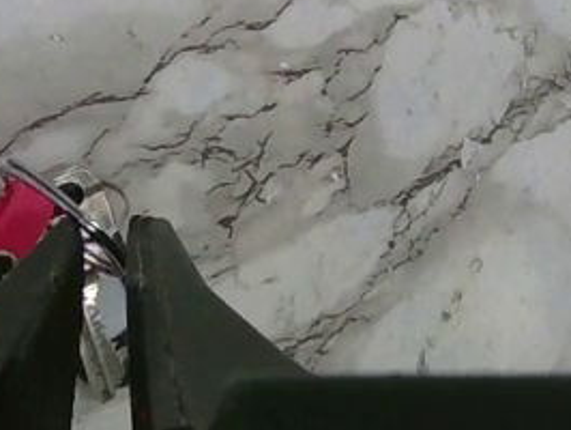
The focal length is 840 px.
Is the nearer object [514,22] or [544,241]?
[514,22]

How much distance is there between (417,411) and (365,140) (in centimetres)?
20.0

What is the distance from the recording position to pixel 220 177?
0.199 m

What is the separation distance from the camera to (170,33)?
182mm

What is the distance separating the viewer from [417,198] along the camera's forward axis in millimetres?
251

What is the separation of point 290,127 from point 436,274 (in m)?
0.077

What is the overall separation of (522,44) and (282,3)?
0.334 feet

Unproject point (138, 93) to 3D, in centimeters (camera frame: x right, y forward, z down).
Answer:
(-3.2, 17.9, -2.6)

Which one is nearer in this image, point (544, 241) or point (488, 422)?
point (488, 422)

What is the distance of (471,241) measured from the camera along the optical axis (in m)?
0.272

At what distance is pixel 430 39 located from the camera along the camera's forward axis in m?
0.242

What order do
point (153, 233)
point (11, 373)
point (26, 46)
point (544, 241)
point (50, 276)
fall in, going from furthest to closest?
point (544, 241), point (26, 46), point (153, 233), point (50, 276), point (11, 373)

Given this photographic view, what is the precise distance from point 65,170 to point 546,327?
200 millimetres

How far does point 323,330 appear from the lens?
0.234 m

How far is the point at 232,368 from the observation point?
3.26 inches

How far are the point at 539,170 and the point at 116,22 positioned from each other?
169 mm

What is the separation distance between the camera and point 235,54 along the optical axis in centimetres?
19.6

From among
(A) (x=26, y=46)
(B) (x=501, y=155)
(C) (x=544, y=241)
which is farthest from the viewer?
(C) (x=544, y=241)

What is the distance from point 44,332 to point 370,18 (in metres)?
0.154

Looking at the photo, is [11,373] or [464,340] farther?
[464,340]

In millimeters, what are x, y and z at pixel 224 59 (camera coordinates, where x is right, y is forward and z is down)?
(-14, 194, -36)

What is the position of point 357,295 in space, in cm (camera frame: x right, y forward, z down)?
(1.9, 24.1, 2.2)

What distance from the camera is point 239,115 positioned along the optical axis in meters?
0.200
